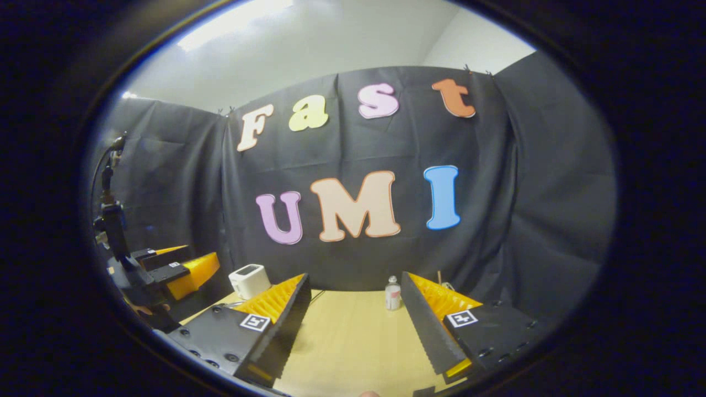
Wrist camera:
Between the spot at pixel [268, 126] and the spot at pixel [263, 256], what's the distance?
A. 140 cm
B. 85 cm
B.
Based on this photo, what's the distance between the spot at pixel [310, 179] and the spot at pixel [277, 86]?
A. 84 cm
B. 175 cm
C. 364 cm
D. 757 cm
A.
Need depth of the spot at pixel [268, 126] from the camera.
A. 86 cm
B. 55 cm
A.
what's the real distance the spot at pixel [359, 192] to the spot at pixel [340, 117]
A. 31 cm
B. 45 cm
B.
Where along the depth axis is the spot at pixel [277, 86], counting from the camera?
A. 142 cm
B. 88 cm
B.
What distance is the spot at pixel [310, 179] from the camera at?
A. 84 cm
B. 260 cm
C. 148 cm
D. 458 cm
A.
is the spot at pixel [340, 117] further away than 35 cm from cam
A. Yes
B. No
A.
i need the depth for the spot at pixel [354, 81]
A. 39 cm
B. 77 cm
B.
